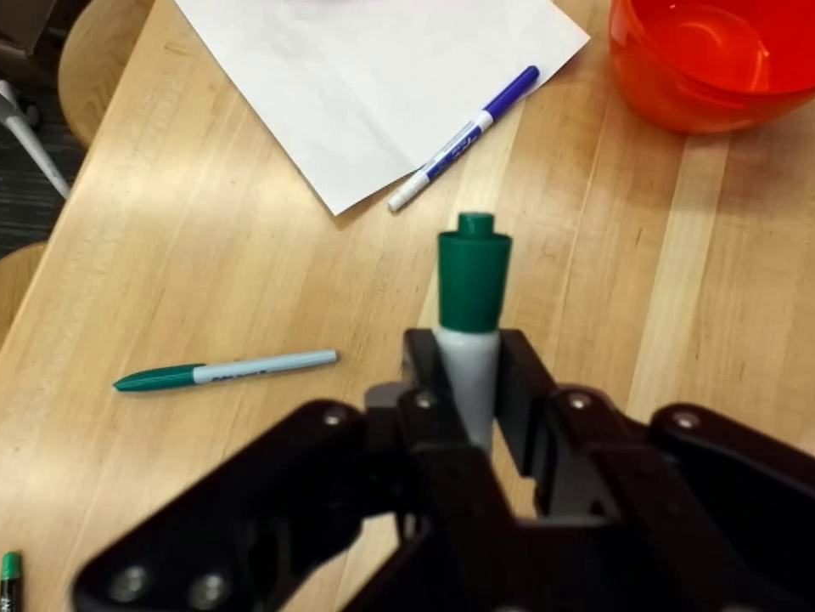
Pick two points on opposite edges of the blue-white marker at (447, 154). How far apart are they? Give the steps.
Physical size ~ 13.8 cm
Edges: (390, 208), (537, 70)
Apparent size = sqrt((537 - 390)**2 + (208 - 70)**2) = 202 px
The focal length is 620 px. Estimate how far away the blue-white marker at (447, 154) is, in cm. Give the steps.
Distance = focal length * physical size / apparent size = 620 * 13.8 / 202 = 42.4 cm
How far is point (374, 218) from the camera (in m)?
0.418
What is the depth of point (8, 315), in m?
0.791
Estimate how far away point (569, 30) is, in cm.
43.3
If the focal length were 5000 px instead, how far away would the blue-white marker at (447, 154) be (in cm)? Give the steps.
Distance = focal length * physical size / apparent size = 5000 * 13.8 / 202 = 341.6 cm
